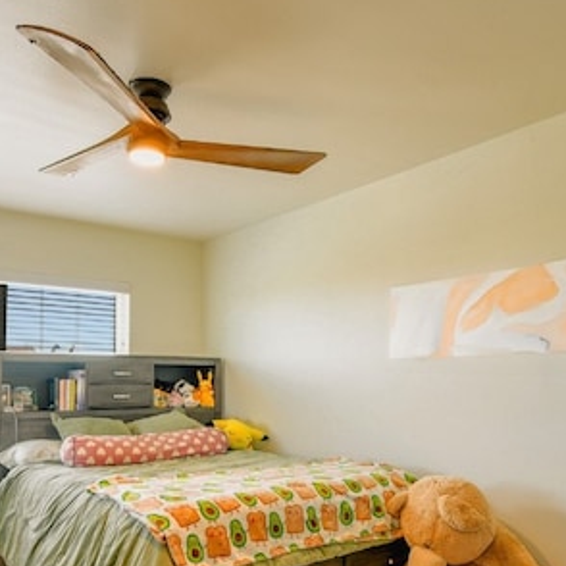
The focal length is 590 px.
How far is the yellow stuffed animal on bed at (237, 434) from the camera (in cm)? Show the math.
Endpoints: (213, 421), (269, 438)
Real size: about 41.4 cm
Apparent size = sqrt((269 - 213)^2 + (438 - 421)^2) = 59 px
Distance from the camera = focal length * real size / apparent size = 590 * 41.4 / 59 = 414.0 cm
